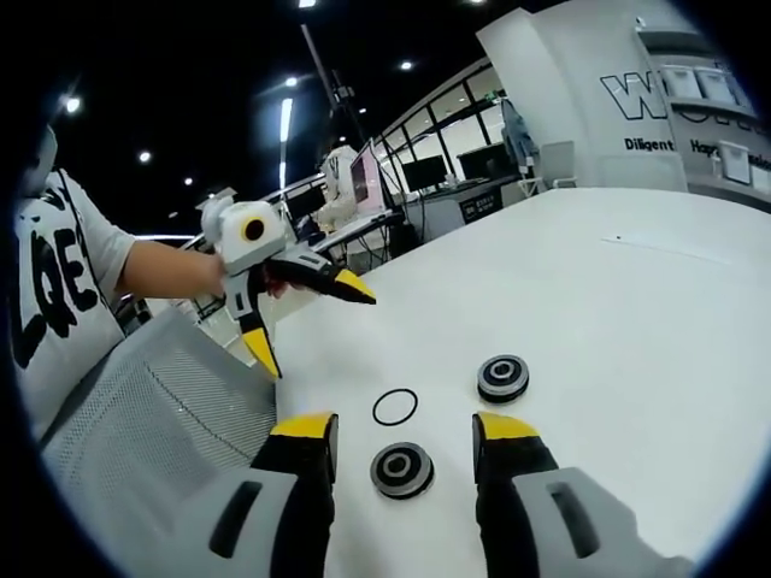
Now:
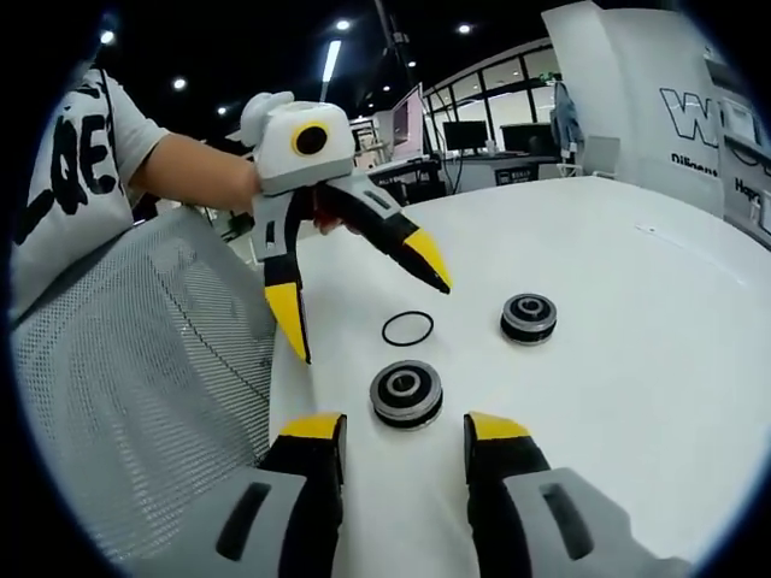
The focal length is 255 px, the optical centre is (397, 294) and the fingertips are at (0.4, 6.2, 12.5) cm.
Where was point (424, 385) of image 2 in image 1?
[415, 464]
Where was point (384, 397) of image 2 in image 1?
[383, 478]
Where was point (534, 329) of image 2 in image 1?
[508, 391]
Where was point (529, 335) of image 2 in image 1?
[505, 397]
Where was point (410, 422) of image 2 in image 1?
[409, 494]
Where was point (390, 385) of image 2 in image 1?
[386, 468]
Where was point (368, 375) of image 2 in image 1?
[366, 455]
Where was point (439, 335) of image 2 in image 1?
[423, 408]
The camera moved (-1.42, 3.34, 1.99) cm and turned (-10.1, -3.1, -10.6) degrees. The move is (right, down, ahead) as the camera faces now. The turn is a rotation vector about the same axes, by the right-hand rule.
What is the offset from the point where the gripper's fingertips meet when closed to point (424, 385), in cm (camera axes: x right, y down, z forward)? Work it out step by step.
Same point in image 1: (415, 464)
Lens distortion: too large to triangulate
Depth ≈ 13.4 cm
Right of the camera ≈ 1.5 cm
Down from the camera ≈ 5.0 cm
From the fingertips = (right, down, depth) - fingertips = (1.5, 5.0, 13.4) - (0.4, 6.2, 12.5) = (1.1, -1.2, 0.9) cm
Would closing now pinch that exact spot? maybe
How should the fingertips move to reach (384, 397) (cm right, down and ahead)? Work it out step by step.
Same point in image 1: (383, 478)
Lens distortion: too large to triangulate
Depth ≈ 13.3 cm
Right of the camera ≈ -0.7 cm
Down from the camera ≈ 5.7 cm
From the fingertips = (right, down, depth) - fingertips = (-0.7, 5.7, 13.3) - (0.4, 6.2, 12.5) = (-1.1, -0.5, 0.8) cm
Would closing now pinch that exact spot? maybe
